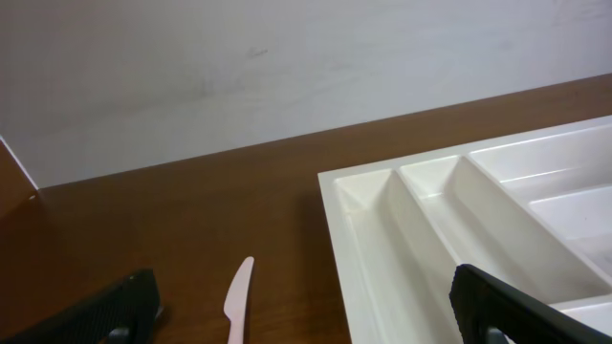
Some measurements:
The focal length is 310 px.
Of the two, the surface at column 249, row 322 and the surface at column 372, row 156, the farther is the surface at column 372, row 156.
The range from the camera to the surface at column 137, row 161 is 63.0 cm.
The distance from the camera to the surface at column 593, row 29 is 57.0 cm.
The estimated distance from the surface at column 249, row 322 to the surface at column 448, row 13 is 57.7 cm.
